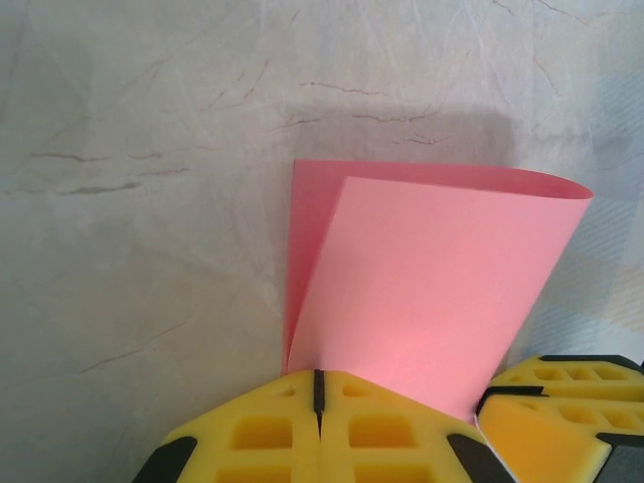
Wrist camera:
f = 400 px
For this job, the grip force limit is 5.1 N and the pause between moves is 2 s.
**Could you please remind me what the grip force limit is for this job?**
The grip force limit is 5.1 N.

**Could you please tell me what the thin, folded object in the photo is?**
A sheet of pink paper

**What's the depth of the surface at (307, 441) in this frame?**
6.1 centimetres.

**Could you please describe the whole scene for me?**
A folded pink sheet rests on a pale grey surface marked with thin, dark, crack-like lines. Yellow gripper fingers with black parts reach in from the bottom and right, close to the sheet. A faint blue and cream pattern shows along the right side.

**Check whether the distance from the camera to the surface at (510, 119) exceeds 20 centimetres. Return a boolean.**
False

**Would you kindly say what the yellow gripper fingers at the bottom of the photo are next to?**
They are right next to the lower edge of the folded pink sheet.

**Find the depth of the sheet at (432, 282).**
10.6 centimetres.

